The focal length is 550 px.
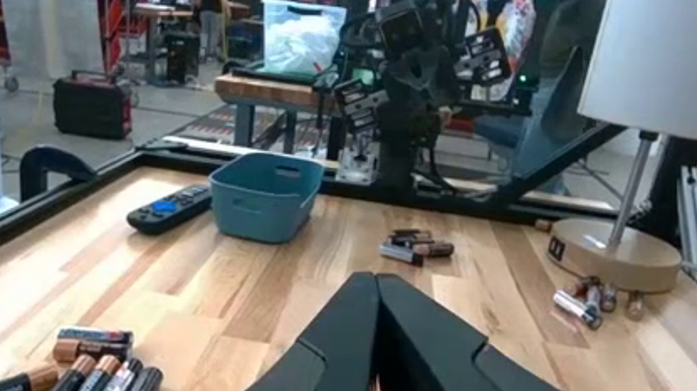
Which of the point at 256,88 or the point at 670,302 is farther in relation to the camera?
the point at 256,88

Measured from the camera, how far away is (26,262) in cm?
47.2

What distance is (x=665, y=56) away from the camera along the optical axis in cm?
53.5

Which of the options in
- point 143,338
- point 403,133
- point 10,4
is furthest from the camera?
point 10,4

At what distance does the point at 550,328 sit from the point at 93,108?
3.974m

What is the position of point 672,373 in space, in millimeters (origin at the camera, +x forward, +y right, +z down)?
(450, 267, 147)

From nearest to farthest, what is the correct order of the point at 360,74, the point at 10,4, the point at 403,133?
1. the point at 360,74
2. the point at 403,133
3. the point at 10,4

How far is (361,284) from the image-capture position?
0.099m

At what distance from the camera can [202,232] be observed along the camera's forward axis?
1.933ft

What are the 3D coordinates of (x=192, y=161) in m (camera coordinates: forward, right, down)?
(0.782, -0.227, -0.049)

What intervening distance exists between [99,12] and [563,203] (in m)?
4.558

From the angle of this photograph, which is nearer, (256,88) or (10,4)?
(256,88)

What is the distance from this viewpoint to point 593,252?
60.7 cm

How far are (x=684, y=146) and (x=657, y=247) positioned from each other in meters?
0.157

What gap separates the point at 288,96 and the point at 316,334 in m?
1.770

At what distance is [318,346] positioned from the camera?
0.072m

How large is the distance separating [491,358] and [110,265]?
486mm

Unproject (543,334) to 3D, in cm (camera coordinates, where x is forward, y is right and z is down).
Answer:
(48.1, 17.1, 12.3)

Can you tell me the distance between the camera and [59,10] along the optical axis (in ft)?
14.103

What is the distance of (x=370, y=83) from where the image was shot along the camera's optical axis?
1.997 ft

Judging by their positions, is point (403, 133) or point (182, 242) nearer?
point (182, 242)

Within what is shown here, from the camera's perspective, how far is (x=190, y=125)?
4.497 meters

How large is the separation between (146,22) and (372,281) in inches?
225.38
